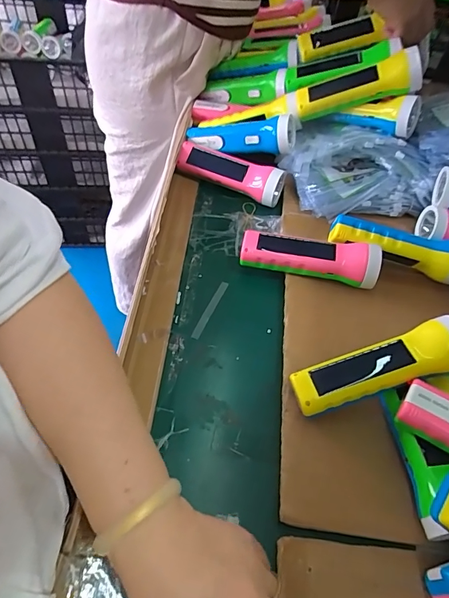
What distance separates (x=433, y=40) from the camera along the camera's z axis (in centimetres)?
68.6

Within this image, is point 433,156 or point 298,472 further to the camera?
point 433,156

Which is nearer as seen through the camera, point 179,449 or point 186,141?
point 179,449

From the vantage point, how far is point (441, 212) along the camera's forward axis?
525 mm

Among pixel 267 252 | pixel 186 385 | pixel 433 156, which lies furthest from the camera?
pixel 433 156

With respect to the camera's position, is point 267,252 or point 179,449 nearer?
point 179,449

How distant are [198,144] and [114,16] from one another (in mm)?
236

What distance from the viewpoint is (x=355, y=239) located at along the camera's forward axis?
49.5 centimetres

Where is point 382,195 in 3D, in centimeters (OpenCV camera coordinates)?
(21.2, -14.0, 54.7)

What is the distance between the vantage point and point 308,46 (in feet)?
1.990

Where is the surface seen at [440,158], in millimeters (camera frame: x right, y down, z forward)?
(285, -187, 537)

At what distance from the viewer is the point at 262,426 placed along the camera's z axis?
401mm

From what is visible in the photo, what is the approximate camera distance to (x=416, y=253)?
49.1 centimetres

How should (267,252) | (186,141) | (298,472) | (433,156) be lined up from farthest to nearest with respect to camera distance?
(186,141) > (433,156) > (267,252) > (298,472)

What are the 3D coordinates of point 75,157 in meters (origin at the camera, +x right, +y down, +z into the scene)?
(-0.422, -0.402, 1.154)

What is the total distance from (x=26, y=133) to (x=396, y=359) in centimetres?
112.9

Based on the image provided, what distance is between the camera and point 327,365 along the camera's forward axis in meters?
0.386

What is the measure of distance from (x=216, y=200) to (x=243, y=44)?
0.291m

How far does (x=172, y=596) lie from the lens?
0.245 meters

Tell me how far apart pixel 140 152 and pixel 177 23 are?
237 mm

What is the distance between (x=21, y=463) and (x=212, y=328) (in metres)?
0.243

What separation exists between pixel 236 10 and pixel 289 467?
61.7 centimetres

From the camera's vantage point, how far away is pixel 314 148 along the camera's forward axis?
1.814 feet
